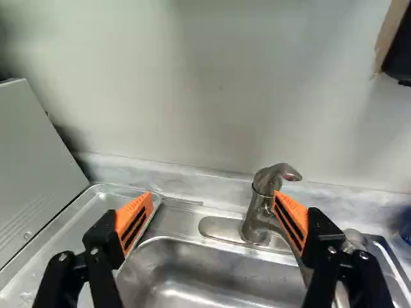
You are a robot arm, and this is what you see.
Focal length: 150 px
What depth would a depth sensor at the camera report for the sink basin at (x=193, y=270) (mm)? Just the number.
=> 400
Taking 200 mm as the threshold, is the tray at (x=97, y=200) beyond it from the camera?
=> Yes
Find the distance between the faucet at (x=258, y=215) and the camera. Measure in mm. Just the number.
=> 277
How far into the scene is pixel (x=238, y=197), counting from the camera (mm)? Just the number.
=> 410
